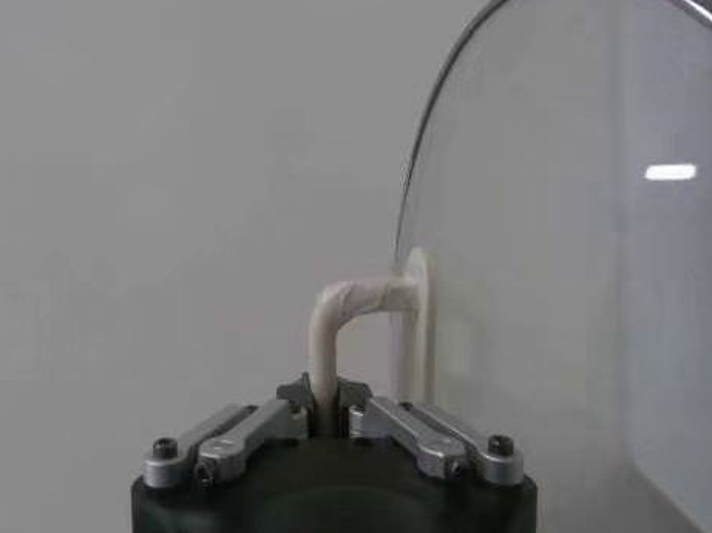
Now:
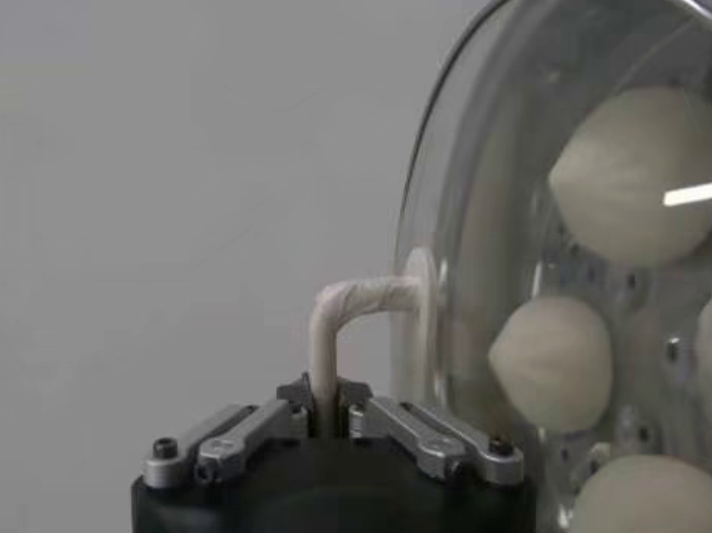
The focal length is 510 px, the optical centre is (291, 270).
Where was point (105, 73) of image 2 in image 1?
out of view
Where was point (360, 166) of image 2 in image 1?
out of view
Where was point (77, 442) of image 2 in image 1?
[114, 123]
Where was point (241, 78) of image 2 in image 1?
out of view
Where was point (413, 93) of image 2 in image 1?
out of view
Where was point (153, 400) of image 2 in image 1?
[177, 70]
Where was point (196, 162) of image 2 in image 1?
out of view
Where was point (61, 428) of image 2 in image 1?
[97, 112]
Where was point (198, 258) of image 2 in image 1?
out of view
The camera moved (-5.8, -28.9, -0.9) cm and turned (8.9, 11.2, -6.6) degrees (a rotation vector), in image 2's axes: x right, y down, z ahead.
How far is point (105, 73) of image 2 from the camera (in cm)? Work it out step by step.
Match in image 1: out of view, so can't triangulate
Depth by eye ≈ 55.8 cm
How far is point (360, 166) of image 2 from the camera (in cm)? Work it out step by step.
Match in image 1: out of view, so can't triangulate
Depth by eye ≈ 56.7 cm
